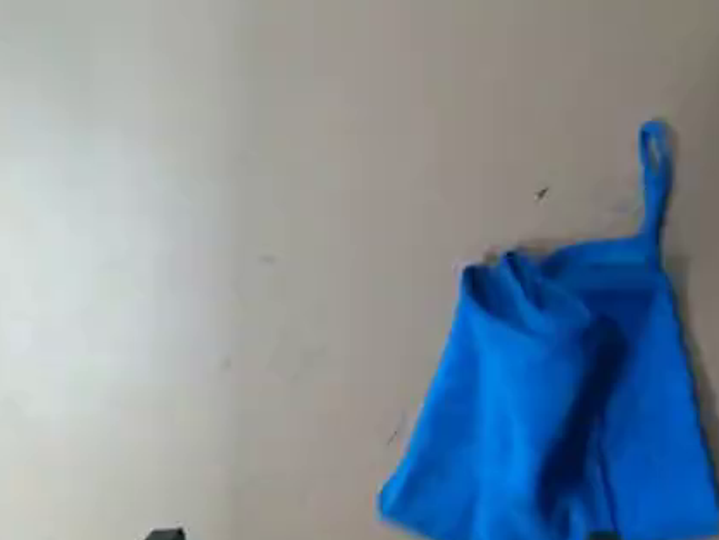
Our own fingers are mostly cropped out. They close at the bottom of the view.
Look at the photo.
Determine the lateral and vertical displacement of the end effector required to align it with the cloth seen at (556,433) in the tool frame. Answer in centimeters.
It's 6.8cm right and 2.4cm down in the gripper's frame.

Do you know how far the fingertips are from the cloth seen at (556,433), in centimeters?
Around 17.0cm to the cloth seen at (556,433).

